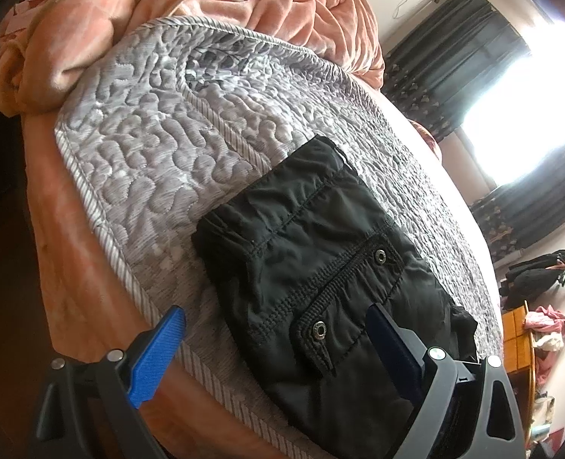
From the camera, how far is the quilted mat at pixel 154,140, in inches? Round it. 7in
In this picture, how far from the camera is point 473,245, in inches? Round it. 29in
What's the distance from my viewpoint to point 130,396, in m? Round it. 0.05m
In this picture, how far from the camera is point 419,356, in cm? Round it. 7cm
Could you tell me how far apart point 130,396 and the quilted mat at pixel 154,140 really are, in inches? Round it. 7in
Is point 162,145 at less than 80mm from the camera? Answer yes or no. No
